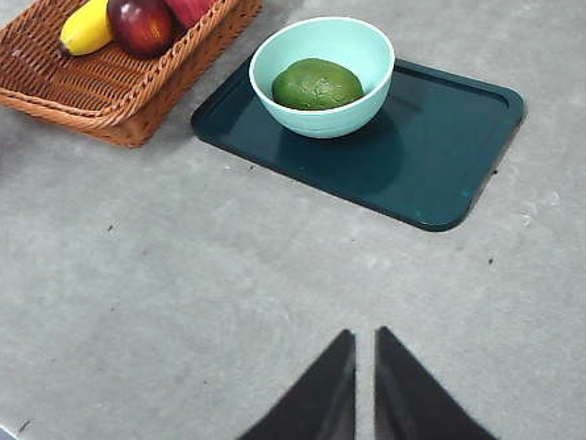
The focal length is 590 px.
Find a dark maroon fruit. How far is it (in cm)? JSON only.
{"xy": [140, 17], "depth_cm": 55.8}
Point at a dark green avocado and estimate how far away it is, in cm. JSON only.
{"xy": [316, 86], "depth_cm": 48.1}
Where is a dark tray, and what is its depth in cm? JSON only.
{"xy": [437, 148], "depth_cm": 49.5}
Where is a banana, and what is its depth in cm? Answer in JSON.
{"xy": [87, 28], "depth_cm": 57.7}
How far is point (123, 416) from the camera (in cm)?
38.4
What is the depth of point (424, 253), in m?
0.438
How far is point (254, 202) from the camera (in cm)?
48.3
